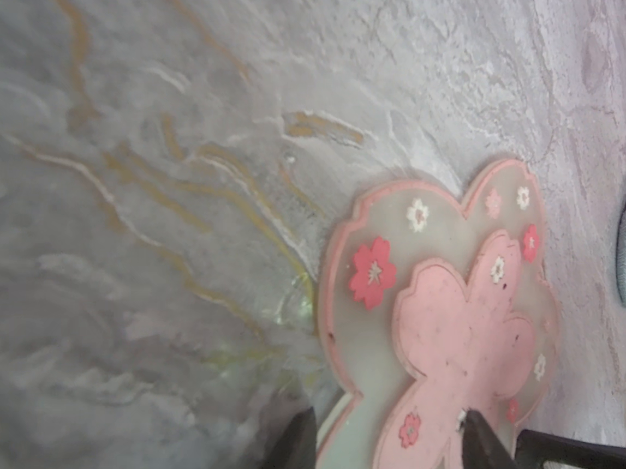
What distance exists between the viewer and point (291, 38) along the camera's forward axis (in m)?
0.087

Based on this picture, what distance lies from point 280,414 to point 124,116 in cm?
7.0

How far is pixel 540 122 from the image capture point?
0.150 meters

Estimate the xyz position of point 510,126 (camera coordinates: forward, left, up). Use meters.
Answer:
(0.138, -0.082, 0.042)

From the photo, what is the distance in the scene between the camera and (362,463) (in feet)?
0.370

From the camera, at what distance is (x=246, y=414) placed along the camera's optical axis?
0.300ft

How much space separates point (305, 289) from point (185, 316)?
0.091 feet

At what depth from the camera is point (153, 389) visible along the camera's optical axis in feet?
0.264

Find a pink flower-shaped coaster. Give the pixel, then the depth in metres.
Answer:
(441, 307), 0.125 metres

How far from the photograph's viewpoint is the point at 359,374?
108 millimetres

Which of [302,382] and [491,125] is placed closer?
[302,382]

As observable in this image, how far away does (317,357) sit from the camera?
10.0 cm

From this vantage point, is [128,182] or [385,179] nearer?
[128,182]

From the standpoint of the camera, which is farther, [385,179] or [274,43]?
[385,179]

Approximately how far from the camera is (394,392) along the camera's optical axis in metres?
0.117

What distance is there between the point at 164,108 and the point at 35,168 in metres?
0.022

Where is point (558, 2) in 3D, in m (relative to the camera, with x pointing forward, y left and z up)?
(0.148, -0.114, 0.102)

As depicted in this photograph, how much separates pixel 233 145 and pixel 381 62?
49 mm
